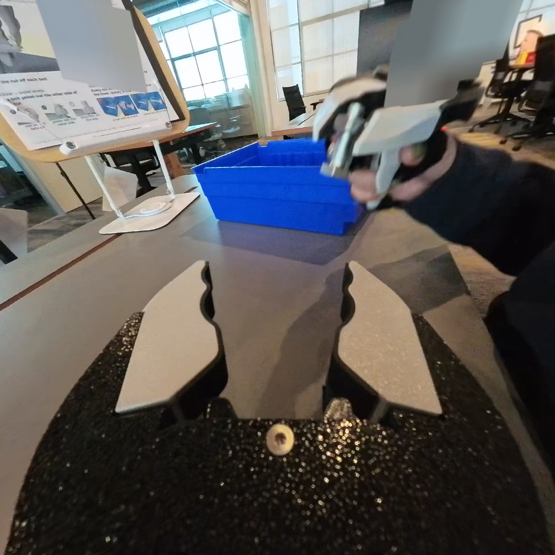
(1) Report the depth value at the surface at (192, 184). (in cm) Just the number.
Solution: 74.9
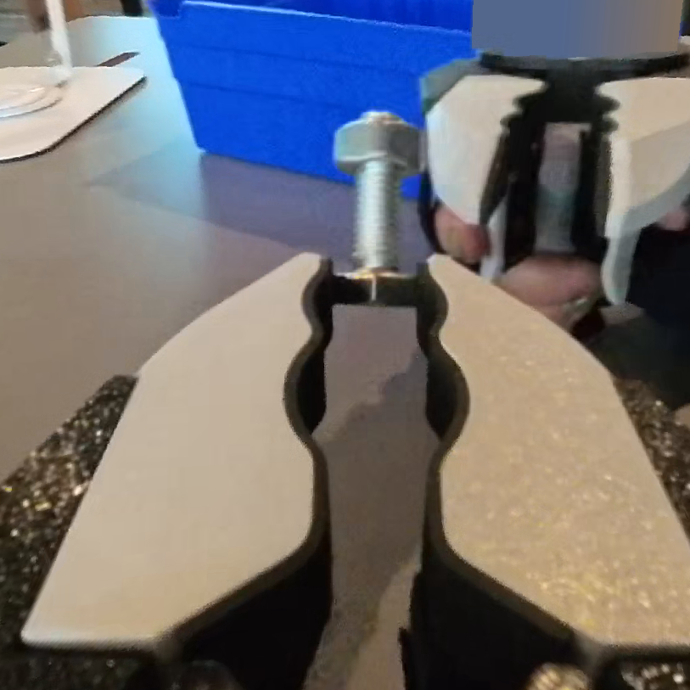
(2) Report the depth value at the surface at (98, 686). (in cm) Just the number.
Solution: 6.2
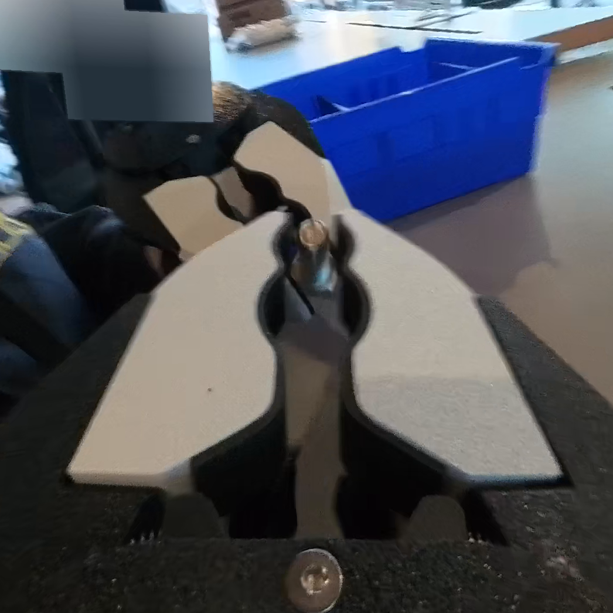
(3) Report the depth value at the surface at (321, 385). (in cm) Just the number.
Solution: 25.9
